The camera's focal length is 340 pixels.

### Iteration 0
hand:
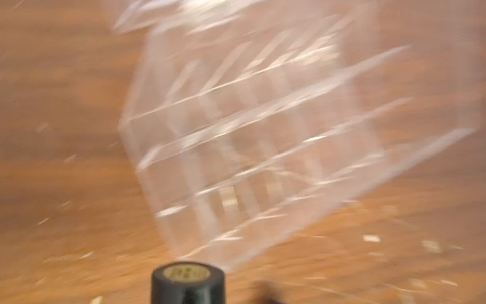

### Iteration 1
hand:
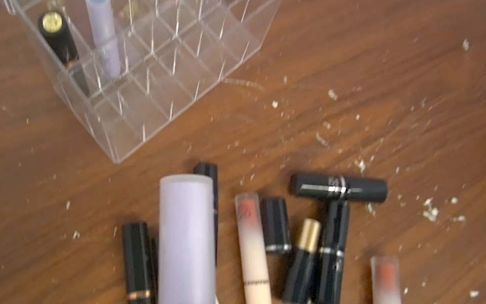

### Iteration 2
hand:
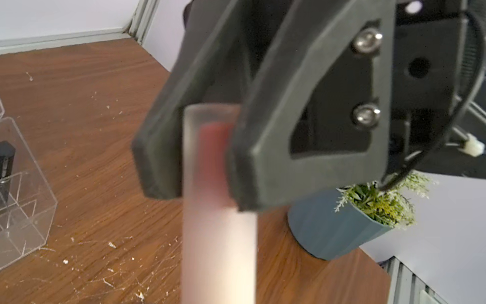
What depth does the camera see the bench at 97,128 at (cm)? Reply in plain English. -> Its depth is about 49.5 centimeters.
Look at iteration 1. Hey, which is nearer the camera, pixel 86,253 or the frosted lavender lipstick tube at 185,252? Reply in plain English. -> The frosted lavender lipstick tube at 185,252, by the look of it.
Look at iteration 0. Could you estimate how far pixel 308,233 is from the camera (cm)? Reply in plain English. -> 24.5 centimeters.
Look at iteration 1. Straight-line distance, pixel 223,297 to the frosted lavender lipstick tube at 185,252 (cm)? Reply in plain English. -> Roughly 19.2 centimeters in a straight line.
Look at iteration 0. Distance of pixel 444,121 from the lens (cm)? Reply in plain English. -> Roughly 33.1 centimeters.
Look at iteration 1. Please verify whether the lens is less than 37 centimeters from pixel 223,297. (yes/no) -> yes
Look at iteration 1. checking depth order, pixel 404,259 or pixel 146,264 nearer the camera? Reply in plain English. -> Pixel 146,264, I think.
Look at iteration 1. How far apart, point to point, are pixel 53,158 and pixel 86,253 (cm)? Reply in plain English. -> My estimate is 7.8 centimeters.
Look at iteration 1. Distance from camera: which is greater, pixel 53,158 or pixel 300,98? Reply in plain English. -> It's pixel 300,98.
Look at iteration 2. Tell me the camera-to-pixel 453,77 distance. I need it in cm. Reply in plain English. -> Maybe 13.4 centimeters.
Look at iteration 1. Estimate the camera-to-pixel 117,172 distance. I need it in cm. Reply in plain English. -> It's 26.6 centimeters away.
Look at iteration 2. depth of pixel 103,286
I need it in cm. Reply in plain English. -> Depth: 34.7 centimeters.
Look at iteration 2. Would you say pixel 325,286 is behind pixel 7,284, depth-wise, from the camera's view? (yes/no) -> yes
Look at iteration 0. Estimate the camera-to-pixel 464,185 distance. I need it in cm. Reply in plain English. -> Maybe 32.6 centimeters.
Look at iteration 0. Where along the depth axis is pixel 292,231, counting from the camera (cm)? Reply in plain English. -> Its depth is about 23.9 centimeters.
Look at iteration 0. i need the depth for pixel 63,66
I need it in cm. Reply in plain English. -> That's 19.2 centimeters.
